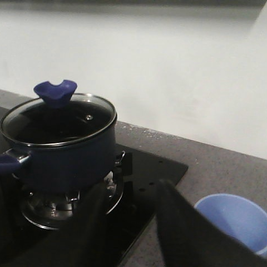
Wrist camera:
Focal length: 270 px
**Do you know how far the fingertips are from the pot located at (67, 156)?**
About 25.0 cm from the pot located at (67, 156).

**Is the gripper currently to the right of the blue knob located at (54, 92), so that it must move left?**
yes

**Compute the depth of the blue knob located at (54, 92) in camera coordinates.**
39.4 cm, roughly.

